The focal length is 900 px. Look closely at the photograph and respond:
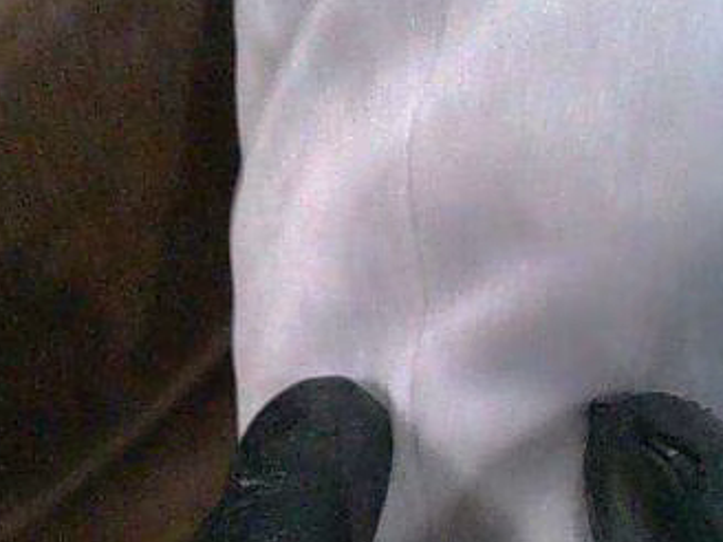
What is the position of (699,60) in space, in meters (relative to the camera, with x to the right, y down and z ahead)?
(0.033, -0.021, 0.089)

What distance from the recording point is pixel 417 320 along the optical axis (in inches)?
4.19

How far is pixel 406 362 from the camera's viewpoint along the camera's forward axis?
107 millimetres

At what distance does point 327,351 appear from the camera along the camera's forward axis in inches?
4.52

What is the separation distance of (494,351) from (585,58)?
0.032 metres

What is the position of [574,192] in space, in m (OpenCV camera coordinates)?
(0.022, -0.008, 0.094)

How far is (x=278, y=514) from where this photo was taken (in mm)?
71

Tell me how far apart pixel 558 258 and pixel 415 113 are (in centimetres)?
2.3

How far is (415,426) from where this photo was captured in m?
0.105

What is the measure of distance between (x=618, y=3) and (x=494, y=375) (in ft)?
0.134

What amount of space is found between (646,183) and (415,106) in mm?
27

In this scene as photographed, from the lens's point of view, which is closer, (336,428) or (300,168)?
(336,428)

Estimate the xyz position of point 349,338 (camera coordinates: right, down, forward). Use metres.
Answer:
(-0.001, 0.008, 0.112)

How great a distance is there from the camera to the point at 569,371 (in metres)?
0.098

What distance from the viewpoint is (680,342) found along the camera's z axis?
96 mm

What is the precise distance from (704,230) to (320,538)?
51 millimetres

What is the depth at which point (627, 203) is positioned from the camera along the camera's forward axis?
0.093 meters

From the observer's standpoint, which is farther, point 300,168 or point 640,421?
point 300,168

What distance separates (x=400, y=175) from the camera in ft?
0.342
